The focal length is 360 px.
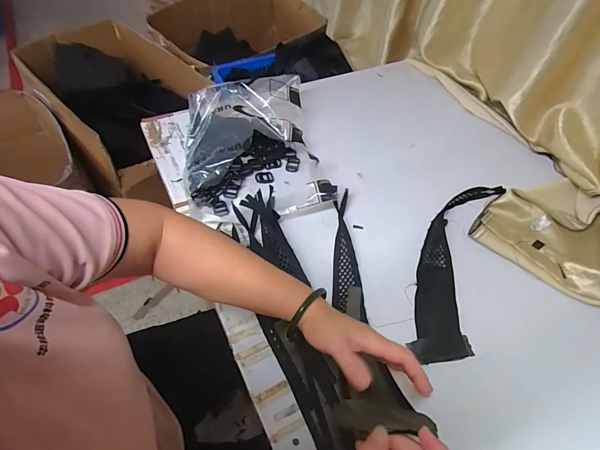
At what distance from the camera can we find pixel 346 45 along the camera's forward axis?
1.349 metres

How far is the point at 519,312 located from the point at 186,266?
0.537m

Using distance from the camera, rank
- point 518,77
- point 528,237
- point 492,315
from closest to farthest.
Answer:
point 492,315 < point 528,237 < point 518,77

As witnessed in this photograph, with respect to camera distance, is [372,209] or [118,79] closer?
[372,209]

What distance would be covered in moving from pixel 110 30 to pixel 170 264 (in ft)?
3.985

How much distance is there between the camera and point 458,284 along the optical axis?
607mm

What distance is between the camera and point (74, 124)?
1.023m

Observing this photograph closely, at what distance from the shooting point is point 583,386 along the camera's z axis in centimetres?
53.5

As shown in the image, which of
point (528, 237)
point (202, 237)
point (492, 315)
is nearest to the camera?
point (202, 237)

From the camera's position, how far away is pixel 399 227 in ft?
2.242

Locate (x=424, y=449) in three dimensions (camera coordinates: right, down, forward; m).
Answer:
(0.108, 0.195, 0.314)

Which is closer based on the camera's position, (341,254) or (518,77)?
(341,254)

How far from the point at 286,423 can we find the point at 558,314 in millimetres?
475

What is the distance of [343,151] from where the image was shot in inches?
30.84

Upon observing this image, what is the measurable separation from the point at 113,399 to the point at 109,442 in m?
0.033

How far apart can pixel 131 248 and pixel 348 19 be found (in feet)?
4.153

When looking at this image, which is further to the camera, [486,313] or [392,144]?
[392,144]

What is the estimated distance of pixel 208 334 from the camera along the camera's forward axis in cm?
66.1

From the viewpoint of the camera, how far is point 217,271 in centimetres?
40.5

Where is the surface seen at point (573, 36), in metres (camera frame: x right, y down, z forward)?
(0.544, -0.375, 0.720)

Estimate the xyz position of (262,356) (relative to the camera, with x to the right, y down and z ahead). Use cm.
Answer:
(-5.3, 18.9, 52.3)

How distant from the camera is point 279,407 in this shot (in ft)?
1.592

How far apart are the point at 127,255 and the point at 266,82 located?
0.530m
